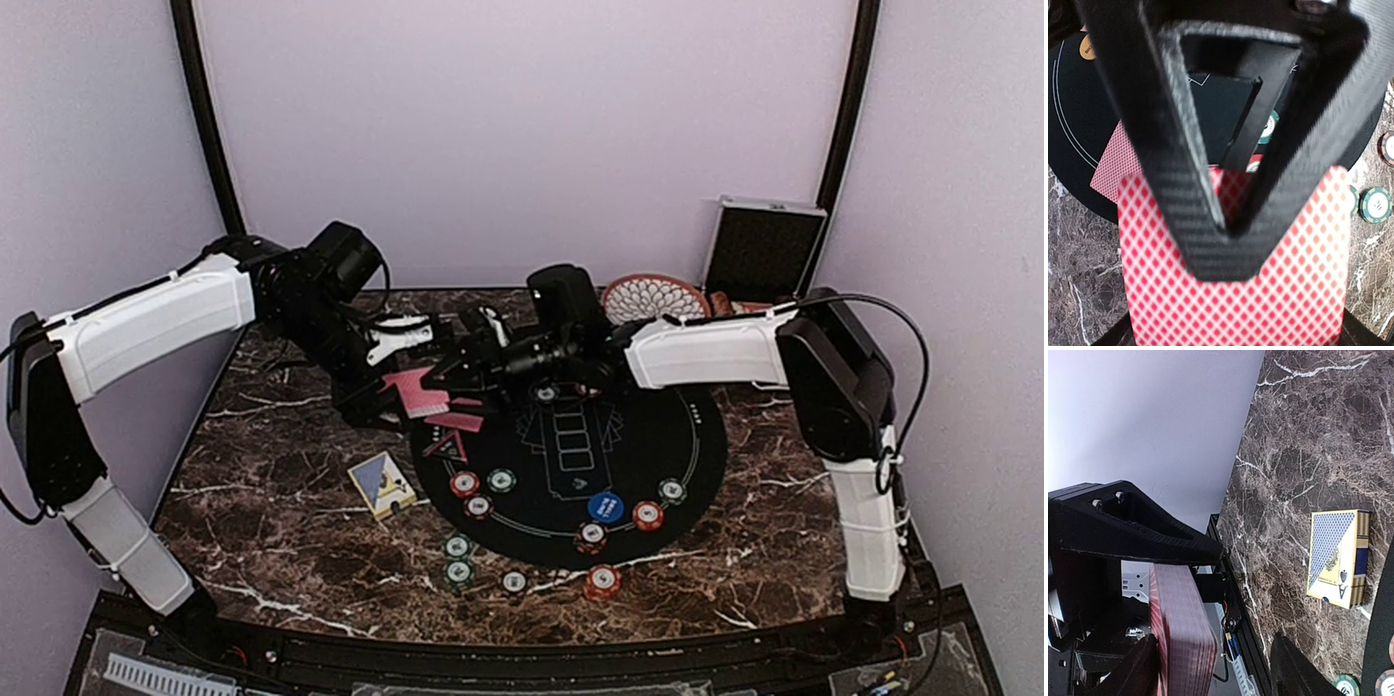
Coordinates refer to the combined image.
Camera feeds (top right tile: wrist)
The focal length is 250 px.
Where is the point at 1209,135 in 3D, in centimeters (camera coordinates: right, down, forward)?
(-1.1, -3.8, 25.1)

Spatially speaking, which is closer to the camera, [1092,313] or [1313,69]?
[1313,69]

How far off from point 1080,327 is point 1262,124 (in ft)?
1.151

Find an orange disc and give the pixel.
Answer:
[1088,47]

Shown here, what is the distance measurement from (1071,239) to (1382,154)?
38.0cm

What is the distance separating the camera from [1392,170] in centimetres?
23.7

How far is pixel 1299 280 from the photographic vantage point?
0.060 meters

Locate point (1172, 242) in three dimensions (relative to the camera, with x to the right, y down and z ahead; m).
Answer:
(-0.013, 0.018, 0.062)

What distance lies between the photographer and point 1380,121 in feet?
0.786

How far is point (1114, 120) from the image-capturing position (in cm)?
26.0

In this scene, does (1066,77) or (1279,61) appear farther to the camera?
(1066,77)

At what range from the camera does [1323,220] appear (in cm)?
6.0

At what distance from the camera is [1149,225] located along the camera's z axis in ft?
0.204

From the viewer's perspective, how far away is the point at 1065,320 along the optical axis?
259 millimetres

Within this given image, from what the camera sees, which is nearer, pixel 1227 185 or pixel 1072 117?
pixel 1227 185

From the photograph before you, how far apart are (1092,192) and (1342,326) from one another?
27.3cm

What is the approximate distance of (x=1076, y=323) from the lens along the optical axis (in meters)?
0.257

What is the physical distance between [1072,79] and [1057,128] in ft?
0.221
